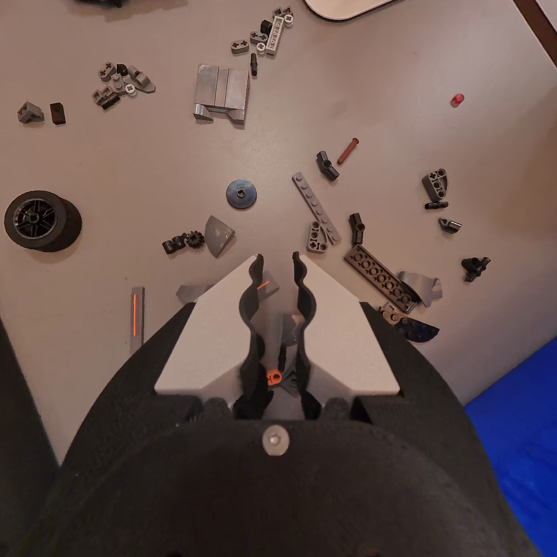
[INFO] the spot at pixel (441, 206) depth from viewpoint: 188 millimeters.
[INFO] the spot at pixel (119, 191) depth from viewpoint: 184 millimeters.
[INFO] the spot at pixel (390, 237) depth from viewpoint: 187 millimeters.
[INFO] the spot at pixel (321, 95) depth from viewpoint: 198 millimeters.
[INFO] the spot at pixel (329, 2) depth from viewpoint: 203 millimeters.
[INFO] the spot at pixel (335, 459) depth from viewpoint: 47 millimeters.
